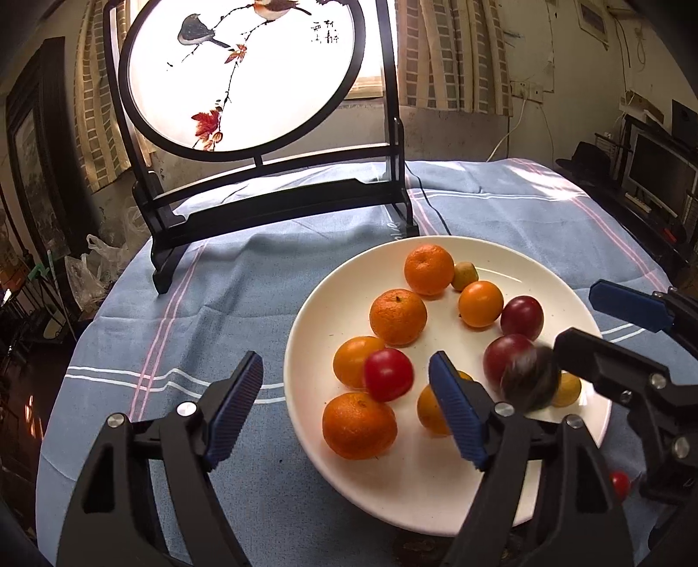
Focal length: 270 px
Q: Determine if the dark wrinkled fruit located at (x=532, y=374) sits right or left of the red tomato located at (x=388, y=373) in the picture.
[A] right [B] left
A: A
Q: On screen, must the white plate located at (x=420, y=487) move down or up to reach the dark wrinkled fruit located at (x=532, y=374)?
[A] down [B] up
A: B
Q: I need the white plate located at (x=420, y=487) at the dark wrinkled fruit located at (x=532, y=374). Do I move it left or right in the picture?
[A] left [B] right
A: B
